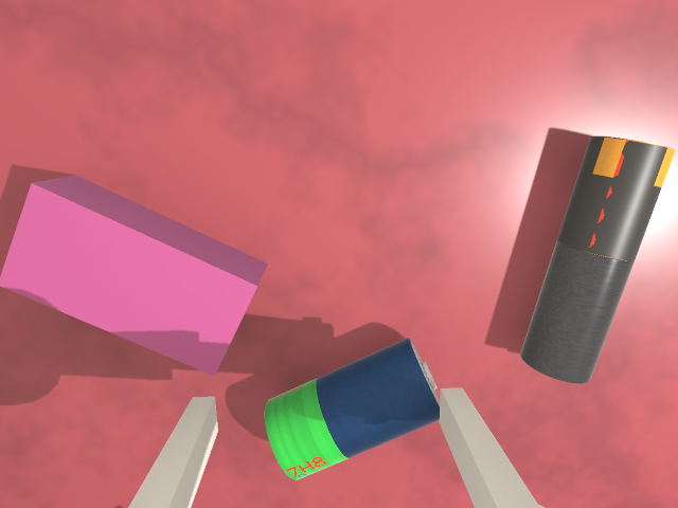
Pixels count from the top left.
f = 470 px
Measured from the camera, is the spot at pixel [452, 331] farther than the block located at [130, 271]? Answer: Yes.
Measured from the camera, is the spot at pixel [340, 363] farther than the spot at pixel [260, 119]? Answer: Yes.
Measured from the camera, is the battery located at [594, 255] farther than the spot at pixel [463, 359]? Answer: No.
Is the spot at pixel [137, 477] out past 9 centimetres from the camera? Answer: Yes.
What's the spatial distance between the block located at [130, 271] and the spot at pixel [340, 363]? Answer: 7.2 centimetres.
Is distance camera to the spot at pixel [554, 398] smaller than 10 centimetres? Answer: No.
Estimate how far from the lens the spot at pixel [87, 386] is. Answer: 15.8 centimetres.
